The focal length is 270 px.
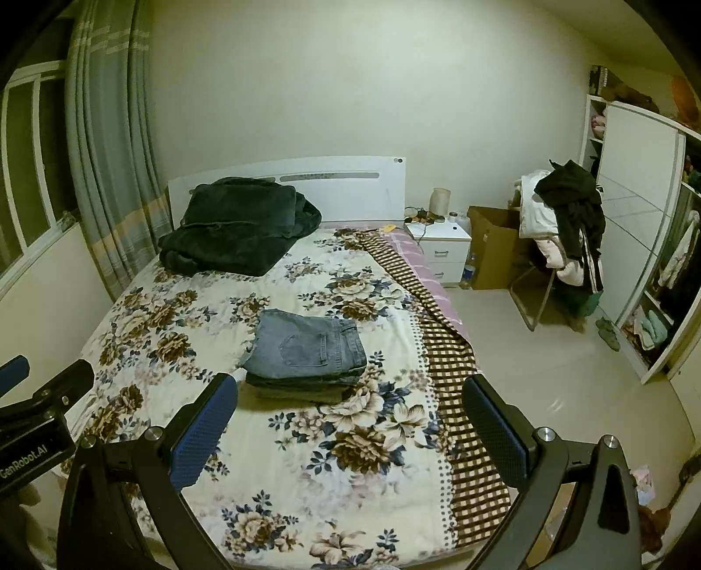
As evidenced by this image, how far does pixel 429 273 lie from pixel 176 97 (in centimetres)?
233.1

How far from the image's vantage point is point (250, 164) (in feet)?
5.853

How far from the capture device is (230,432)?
0.719 meters

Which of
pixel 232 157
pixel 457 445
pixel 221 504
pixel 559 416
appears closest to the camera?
pixel 221 504

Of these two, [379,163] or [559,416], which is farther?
[379,163]

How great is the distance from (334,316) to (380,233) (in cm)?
90.2

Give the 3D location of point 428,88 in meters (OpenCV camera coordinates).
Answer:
(0.591, -1.572, 1.519)

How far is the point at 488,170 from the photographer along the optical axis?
76.31 inches

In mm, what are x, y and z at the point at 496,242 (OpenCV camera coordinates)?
(1185, -445, 1928)

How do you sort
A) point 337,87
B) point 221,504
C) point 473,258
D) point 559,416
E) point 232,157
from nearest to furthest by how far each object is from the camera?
point 221,504, point 559,416, point 337,87, point 232,157, point 473,258

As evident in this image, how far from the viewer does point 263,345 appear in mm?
761

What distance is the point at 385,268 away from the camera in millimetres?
1481

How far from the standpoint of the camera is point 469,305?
206.9 centimetres

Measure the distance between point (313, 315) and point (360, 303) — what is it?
22.3 cm

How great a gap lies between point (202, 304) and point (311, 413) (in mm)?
807

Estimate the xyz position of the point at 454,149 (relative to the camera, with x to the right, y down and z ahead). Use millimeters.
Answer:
(839, -1195, 1831)

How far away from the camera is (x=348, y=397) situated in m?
0.849

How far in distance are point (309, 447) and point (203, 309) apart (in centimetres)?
85.1

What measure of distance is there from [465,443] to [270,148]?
7.009 feet

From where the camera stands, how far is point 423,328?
109.7 centimetres

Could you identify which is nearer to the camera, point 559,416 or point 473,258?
point 559,416

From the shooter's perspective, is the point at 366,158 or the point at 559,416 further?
the point at 366,158

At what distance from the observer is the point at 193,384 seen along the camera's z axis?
0.845 meters
